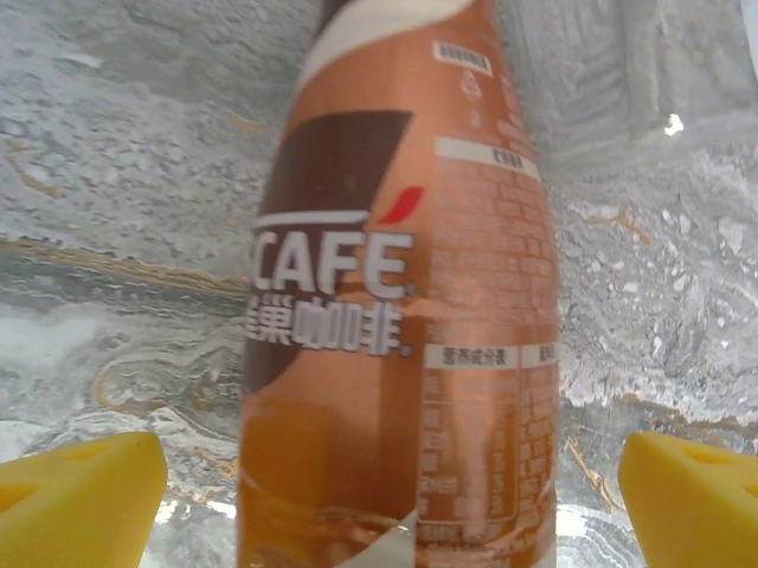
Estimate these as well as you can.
What's the range from the camera to the brown bottle @ (398,449)? 6 cm
to point at the brown bottle @ (398,449) how must the gripper move in left right and up down right: 0 cm / up: 2 cm
